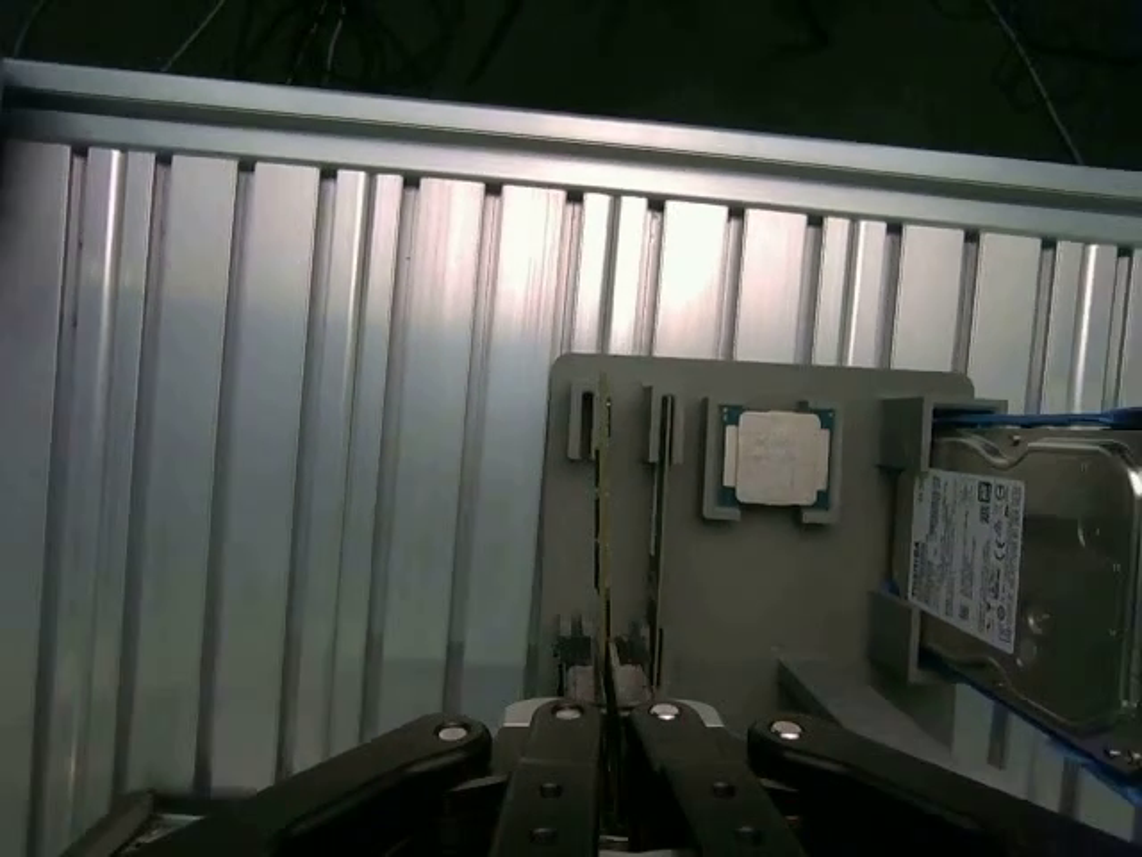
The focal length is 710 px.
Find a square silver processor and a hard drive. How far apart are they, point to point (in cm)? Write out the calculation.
Square silver processor: at (780, 459), depth: about 32.1 cm
Hard drive: at (1016, 572), depth: about 24.3 cm
Offset across the image: about 7.0 cm
Depth offset = 32.1 - 24.3 = 7.8 cm
Total distance = sqrt(offset across the image^2 + depth offset^2) = sqrt(7.0^2 + 7.8^2) = 10.5 cm
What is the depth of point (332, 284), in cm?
33.5
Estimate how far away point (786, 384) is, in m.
0.334
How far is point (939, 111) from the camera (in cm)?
116.5
